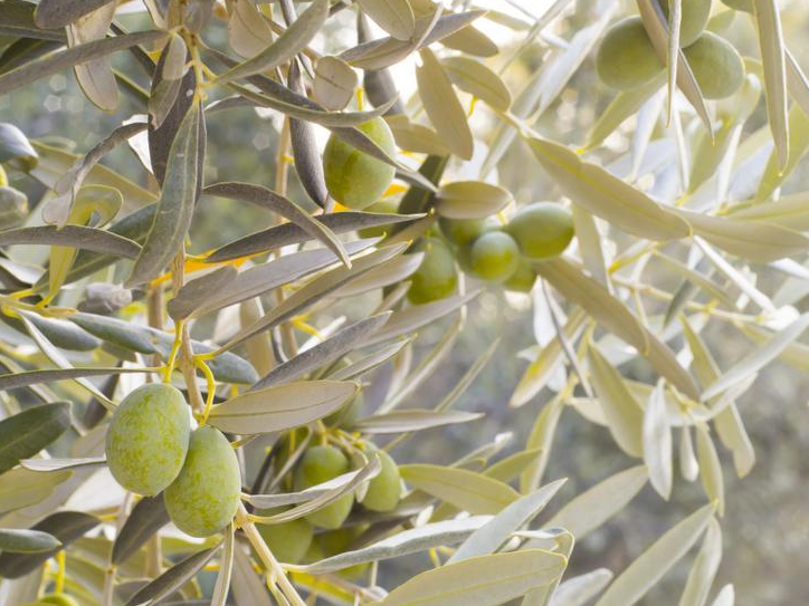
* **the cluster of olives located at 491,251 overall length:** 1.8 inches
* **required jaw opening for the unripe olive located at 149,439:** 0.6 inches
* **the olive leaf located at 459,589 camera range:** 12.9 inches
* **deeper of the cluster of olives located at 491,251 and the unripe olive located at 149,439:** The cluster of olives
